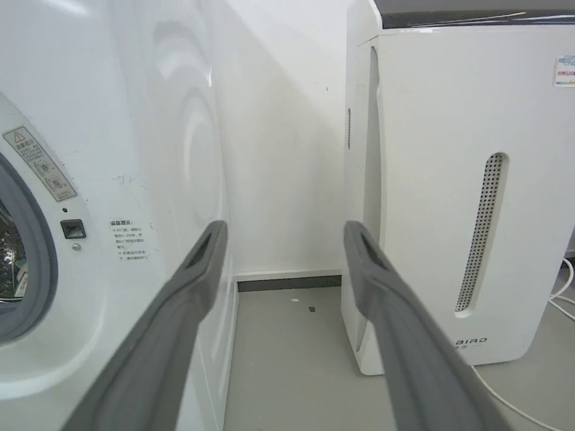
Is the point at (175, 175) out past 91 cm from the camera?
no
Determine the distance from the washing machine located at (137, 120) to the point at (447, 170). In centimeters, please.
~42.8 cm
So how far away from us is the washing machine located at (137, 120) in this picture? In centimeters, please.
~26.7 cm
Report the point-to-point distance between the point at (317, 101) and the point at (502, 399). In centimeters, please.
~76.8 cm
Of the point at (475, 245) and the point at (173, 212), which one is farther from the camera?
the point at (475, 245)
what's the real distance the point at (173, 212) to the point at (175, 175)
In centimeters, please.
~5.2 cm
